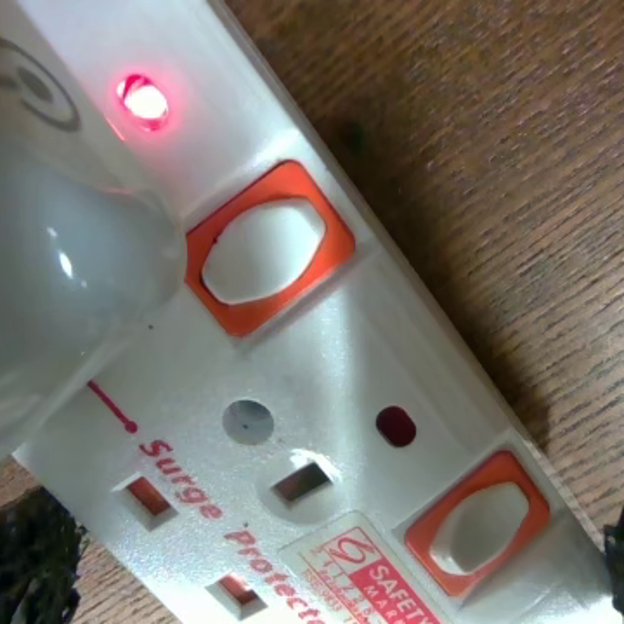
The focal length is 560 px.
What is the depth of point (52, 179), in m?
0.045
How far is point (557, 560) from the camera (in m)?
0.091
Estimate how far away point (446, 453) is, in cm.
8.4
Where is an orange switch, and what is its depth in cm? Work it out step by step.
Location: (489, 513)
Edge pixels: (426, 567), (531, 482)
Apparent size = sqrt((531 - 426)^2 + (567 - 482)^2) = 135 px
Actual size ≈ 2.1 cm
Depth = focal length * actual size / apparent size = 560 * 2.1 / 135 = 8.7 cm
